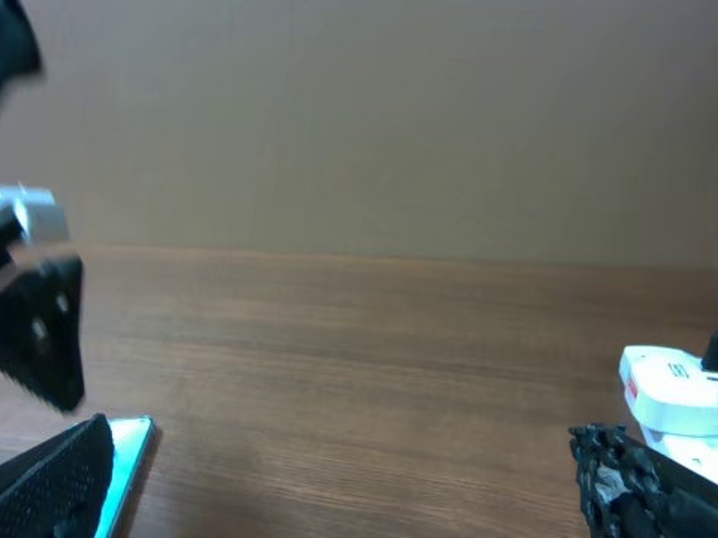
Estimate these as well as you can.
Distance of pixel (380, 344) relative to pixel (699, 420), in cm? 24.8
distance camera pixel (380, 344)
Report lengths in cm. 46.1
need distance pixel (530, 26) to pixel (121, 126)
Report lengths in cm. 52.0
